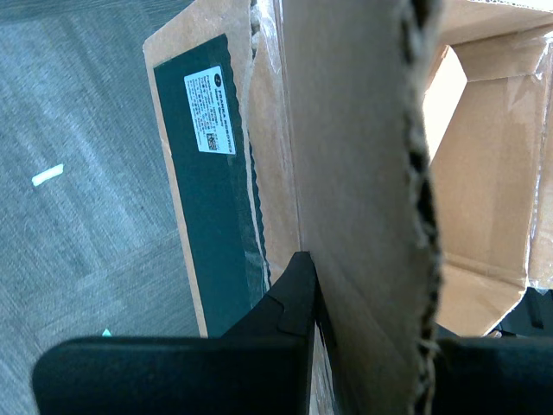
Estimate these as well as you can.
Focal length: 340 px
Of point (x=364, y=373) and point (x=6, y=294), which lies nearer to the camera?
A) point (x=6, y=294)
B) point (x=364, y=373)
B
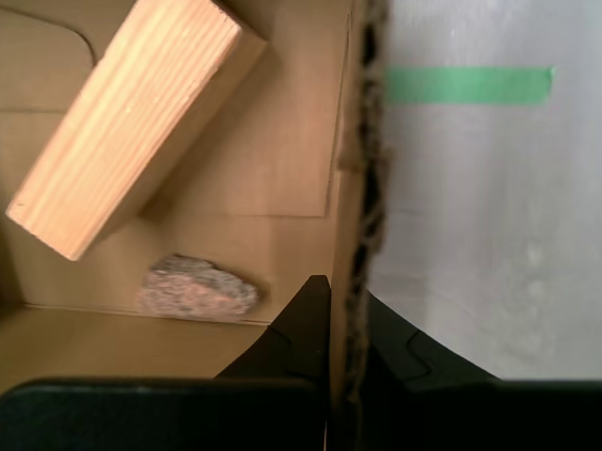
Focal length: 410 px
Of point (x=567, y=122) and point (x=74, y=267), which lies nearer to the camera?
A) point (x=74, y=267)
B) point (x=567, y=122)
B
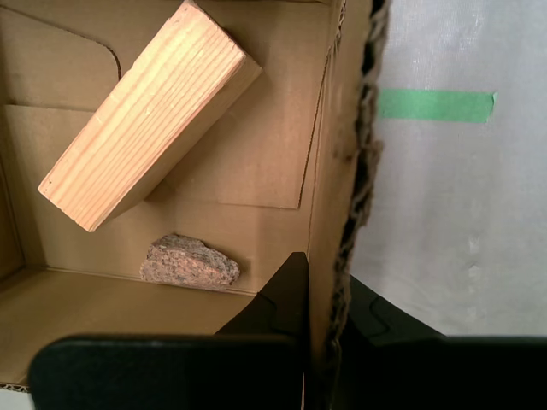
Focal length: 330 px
Of point (x=411, y=157) and point (x=99, y=251), which lies nearer to the camera?
A) point (x=411, y=157)
B) point (x=99, y=251)
A
